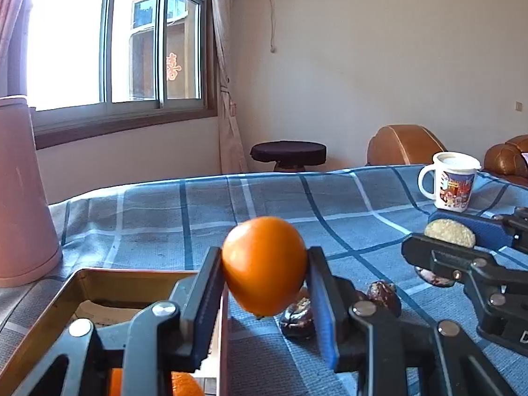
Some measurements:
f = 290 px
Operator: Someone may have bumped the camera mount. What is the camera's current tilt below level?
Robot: 20 degrees
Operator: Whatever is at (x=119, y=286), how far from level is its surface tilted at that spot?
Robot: 88 degrees
